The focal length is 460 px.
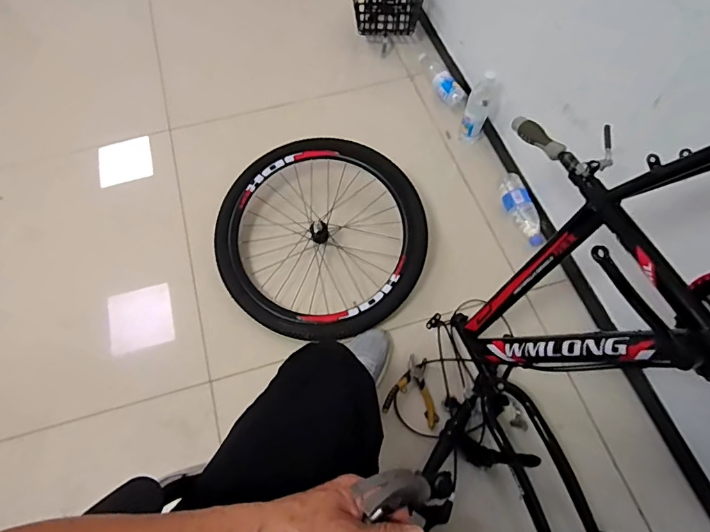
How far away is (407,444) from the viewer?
98.5 centimetres

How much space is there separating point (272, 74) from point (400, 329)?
126.6cm

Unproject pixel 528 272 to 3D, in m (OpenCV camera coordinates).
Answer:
(0.308, 0.009, 0.848)

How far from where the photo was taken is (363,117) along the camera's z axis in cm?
145.7

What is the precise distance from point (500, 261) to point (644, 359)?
533 millimetres

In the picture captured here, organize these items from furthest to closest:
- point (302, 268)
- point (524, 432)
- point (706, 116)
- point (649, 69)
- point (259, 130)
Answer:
point (259, 130)
point (302, 268)
point (524, 432)
point (649, 69)
point (706, 116)

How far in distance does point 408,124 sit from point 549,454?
38.03 inches

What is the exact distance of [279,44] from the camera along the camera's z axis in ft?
5.885

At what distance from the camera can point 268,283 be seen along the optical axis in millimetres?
1135

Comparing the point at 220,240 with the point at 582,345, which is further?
the point at 220,240

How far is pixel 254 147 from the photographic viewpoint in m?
1.383

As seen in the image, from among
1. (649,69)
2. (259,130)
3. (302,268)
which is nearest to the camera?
(649,69)

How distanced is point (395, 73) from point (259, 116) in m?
0.479

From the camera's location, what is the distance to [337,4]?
173.4cm

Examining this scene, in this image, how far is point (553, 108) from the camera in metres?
1.069

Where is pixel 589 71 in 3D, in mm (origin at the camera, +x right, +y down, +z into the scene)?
(471, -396, 944)

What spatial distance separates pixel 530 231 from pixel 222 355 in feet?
2.787

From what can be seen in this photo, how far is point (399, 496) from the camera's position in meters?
0.379

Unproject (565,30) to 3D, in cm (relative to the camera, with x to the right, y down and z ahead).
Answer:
(44.4, -50.2, 98.4)

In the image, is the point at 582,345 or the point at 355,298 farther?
the point at 355,298

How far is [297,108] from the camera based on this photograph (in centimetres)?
146.0

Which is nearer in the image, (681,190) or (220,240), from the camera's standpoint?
(681,190)

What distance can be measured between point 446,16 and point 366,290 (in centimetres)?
94.1
